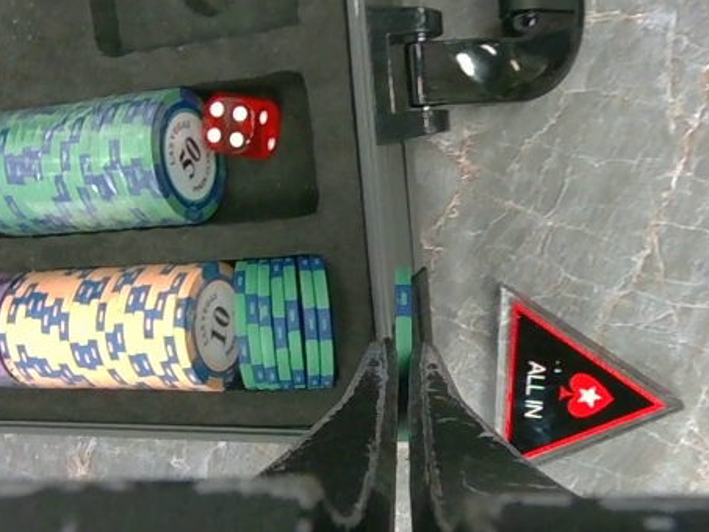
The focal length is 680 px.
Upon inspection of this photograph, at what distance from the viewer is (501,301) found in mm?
223

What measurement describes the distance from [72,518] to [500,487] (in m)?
0.051

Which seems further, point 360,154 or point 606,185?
point 606,185

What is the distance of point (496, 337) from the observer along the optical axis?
0.762 feet

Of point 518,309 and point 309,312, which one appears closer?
point 309,312

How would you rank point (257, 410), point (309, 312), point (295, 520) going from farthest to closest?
point (257, 410) > point (309, 312) > point (295, 520)

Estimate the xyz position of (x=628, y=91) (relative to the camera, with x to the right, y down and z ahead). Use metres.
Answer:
(0.087, -0.055, 0.207)

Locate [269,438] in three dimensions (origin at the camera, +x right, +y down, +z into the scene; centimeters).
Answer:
(-2.5, 5.2, 20.7)

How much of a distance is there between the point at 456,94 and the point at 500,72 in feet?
0.049

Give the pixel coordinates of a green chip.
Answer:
(404, 305)

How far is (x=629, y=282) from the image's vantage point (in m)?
0.214

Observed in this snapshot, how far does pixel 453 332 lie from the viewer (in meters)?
0.238

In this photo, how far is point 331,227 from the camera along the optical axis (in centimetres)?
19.2

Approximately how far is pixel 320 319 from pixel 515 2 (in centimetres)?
10.7

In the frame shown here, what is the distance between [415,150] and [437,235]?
0.030 meters

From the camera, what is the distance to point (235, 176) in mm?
224

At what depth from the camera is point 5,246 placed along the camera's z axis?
9.20 inches

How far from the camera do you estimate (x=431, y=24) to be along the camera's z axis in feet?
0.591
